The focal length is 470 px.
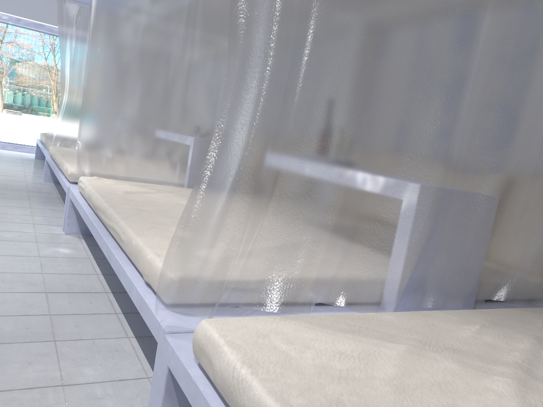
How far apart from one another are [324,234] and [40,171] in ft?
17.4

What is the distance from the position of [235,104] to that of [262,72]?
0.11 m

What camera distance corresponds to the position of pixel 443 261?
161 centimetres

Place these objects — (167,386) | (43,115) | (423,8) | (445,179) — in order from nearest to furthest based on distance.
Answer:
(167,386) → (423,8) → (445,179) → (43,115)

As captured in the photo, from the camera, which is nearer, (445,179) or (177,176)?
(445,179)

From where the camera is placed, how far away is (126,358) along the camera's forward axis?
1.59m

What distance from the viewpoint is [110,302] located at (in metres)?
2.04

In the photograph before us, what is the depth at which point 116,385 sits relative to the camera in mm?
1419

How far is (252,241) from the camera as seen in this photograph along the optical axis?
1218 millimetres

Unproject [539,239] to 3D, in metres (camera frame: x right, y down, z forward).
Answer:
(1.04, 0.14, 1.82)

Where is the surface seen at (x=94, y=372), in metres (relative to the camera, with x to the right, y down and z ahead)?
(-0.55, 0.53, 1.46)

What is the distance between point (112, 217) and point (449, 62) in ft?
4.58

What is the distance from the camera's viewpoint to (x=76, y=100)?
16.4 ft

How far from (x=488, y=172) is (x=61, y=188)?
4227 millimetres

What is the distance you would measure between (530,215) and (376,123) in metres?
0.89

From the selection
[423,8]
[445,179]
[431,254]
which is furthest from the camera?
[431,254]

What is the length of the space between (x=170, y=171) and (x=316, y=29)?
2.30m

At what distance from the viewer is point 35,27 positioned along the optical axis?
718 cm

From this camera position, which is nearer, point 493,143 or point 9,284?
point 493,143

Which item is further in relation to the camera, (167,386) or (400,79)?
(400,79)

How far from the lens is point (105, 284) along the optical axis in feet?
7.38

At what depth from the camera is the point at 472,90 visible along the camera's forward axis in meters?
1.54

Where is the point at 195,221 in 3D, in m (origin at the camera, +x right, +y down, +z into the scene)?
(-0.19, 0.04, 1.16)
